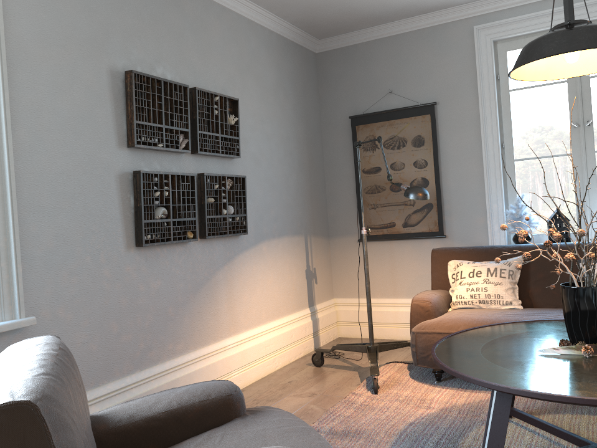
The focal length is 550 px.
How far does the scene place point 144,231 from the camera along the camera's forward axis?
3.00m

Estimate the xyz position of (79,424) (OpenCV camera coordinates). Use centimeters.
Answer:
(-54, 50, 137)

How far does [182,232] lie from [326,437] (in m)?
1.43

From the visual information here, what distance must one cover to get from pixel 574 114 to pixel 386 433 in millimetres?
2894

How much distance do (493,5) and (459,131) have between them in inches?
39.6

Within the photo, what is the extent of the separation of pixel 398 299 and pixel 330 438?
2294 mm

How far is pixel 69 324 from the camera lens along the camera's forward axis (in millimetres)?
2621

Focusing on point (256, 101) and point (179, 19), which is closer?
point (179, 19)

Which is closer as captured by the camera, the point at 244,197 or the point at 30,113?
the point at 30,113

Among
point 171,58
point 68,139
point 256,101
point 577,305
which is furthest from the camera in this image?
point 256,101

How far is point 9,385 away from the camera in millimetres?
1212

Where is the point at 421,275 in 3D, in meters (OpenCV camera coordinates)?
(1.06, 0.45, 4.77)

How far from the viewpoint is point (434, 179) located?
463 centimetres

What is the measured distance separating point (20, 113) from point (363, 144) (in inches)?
121

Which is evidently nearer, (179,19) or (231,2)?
(179,19)

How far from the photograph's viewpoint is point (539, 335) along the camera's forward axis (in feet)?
8.53

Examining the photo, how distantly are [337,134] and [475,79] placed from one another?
4.22 ft

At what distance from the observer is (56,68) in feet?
8.66

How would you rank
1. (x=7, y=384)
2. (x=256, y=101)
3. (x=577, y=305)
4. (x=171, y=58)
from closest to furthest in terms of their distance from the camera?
(x=7, y=384) < (x=577, y=305) < (x=171, y=58) < (x=256, y=101)

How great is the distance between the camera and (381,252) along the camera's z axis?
4926mm

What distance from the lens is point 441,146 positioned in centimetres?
464

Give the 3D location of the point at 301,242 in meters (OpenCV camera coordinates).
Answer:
(0.03, 0.16, 4.69)

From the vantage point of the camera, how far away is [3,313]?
7.60 ft
